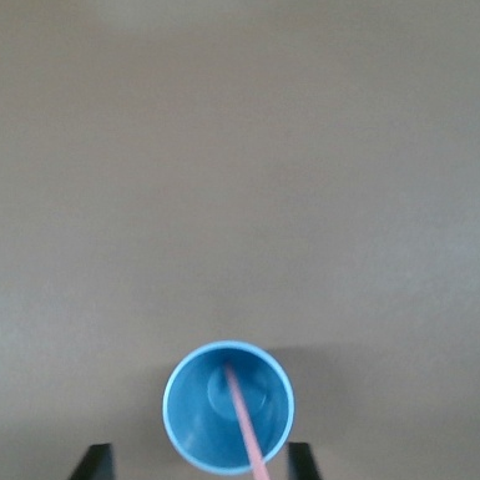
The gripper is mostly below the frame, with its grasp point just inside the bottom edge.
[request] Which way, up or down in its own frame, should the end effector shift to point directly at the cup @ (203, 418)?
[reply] Shift down.
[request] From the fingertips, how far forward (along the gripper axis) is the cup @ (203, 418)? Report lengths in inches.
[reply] Still 7.2 inches.
